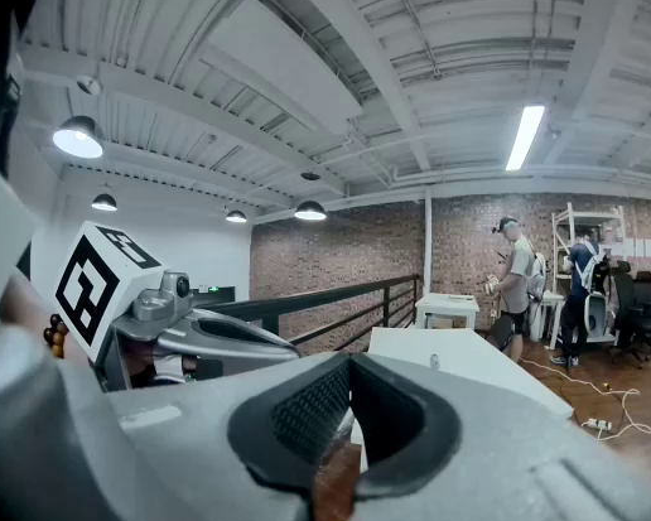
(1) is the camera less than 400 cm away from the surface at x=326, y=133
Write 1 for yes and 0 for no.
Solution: 1
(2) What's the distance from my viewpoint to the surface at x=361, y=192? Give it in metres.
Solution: 3.847 m.
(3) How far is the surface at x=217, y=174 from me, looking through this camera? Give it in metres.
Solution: 3.544 m.
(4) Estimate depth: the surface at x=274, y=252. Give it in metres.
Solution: 5.367 m.
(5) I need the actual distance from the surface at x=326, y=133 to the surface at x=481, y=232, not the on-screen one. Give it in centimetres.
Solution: 280.1 cm.
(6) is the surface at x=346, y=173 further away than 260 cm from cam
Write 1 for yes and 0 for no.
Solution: 1
